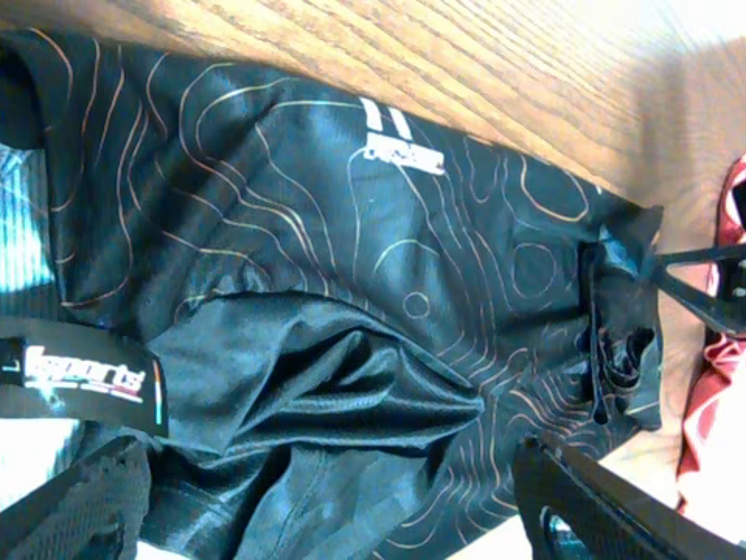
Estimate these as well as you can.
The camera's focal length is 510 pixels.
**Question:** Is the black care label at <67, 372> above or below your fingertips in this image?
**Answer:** above

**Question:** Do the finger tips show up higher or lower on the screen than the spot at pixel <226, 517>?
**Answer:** higher

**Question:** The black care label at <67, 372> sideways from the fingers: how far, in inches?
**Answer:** left by 2.7 inches

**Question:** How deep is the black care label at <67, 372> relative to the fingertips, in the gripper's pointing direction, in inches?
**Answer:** 1.5 inches

